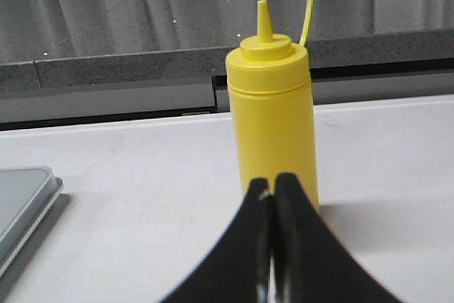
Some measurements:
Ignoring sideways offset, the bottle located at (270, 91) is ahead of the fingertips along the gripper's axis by 19.5cm.
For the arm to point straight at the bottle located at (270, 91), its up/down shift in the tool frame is 4.4cm down.
